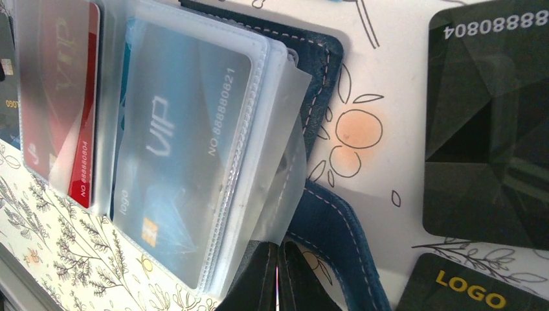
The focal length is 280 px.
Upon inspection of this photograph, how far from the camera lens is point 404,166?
0.240 feet

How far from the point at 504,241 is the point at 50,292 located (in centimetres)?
26.8

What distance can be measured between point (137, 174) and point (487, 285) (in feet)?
0.374

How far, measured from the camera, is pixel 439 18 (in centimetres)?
6.3

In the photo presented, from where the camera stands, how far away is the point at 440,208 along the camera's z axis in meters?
0.070

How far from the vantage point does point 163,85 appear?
0.292 feet

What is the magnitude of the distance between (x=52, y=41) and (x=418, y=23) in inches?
5.19

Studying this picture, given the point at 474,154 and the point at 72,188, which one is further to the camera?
the point at 72,188

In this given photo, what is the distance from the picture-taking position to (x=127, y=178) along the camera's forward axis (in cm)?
10.8

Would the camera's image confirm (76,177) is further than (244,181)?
Yes

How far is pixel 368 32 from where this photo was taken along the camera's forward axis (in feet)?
0.231

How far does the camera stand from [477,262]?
0.070 metres

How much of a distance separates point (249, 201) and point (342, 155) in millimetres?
31

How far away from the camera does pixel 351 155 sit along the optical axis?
79mm

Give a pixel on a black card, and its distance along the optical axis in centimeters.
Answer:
(466,291), 7.2 centimeters

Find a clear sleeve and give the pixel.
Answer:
(285, 162)

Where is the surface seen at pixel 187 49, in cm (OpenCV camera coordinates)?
(-2.6, -3.2, 8.2)

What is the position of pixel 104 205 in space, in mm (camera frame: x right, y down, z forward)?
(-75, 21, 121)

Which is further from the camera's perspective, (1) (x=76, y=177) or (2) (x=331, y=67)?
(1) (x=76, y=177)
